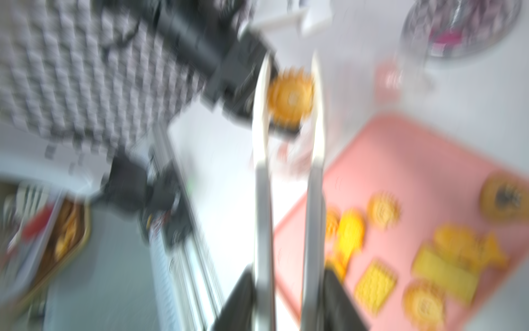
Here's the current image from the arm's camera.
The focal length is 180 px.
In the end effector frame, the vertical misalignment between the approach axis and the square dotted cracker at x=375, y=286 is 133 mm down.
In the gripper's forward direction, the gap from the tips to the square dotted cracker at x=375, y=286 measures 84 mm.
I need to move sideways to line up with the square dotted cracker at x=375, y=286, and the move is 120 mm to the right.
